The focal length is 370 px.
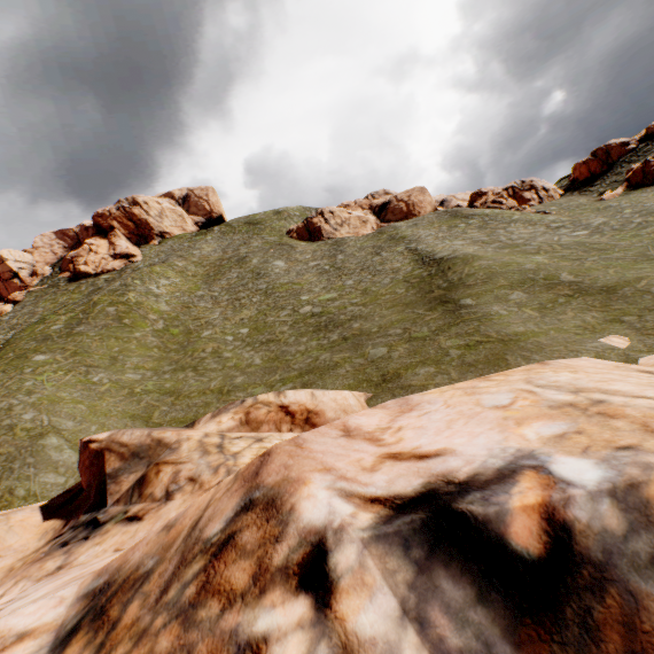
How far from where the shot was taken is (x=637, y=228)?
28323 millimetres

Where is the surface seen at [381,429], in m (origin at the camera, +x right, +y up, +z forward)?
(0.66, -1.23, 4.42)

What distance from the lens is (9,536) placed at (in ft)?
38.8

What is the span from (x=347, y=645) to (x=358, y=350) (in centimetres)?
1998

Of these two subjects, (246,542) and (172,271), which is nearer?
(246,542)

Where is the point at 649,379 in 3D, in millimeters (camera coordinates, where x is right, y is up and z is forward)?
(4225, -676, 4804)

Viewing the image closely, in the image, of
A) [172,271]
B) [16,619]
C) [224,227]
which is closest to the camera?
[16,619]

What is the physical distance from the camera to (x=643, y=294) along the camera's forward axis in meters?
17.3

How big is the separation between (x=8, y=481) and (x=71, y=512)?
4995 millimetres

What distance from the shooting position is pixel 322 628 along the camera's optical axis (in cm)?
211

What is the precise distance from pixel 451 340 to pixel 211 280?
118 feet

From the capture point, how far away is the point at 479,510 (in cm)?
245

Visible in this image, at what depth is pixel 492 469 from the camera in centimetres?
293

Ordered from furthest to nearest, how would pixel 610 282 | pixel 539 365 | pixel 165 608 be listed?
pixel 610 282 > pixel 539 365 > pixel 165 608

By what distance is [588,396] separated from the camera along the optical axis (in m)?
4.13

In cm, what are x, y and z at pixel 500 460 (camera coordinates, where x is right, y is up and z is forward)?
(144, -111, 305)

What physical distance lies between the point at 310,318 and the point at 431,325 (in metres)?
11.8

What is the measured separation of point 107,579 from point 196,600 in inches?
73.3

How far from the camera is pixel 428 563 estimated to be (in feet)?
7.68

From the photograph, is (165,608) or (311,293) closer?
(165,608)

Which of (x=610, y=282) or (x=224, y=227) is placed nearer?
(x=610, y=282)

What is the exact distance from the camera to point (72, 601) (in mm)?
3902

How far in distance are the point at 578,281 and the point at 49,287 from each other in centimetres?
7577
